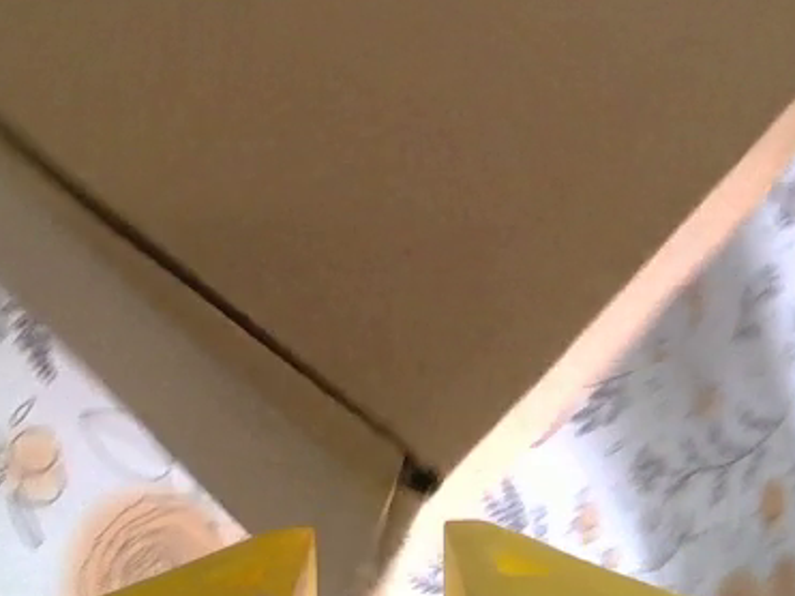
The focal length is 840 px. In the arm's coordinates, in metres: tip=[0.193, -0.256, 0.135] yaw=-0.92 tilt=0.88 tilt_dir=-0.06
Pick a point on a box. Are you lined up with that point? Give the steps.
Box: at (348, 142)
Where the gripper would land, going straight down: (48, 491)
Gap right in the image ~ 0.015 m
Gap up in the image ~ 0.059 m
Image right, in the arm's axes = (cos(yaw), sin(yaw)) = (cos(-0.92), sin(-0.92)) = (0.606, -0.796)
Image up, in the arm's axes = (-sin(yaw), cos(yaw)) = (0.796, 0.606)
Move = gap right * image right + gap up * image up = 0.015 * (0.606, -0.796) + 0.059 * (0.796, 0.606) = (0.056, 0.024) m
Goal = tip + move = (0.193, -0.256) + (0.056, 0.024) = (0.249, -0.232) m
Length of the move = sqrt(0.056**2 + 0.024**2) = 0.061 m
Lined up (within 0.02 m)? 0.061 >= 0.02, so no
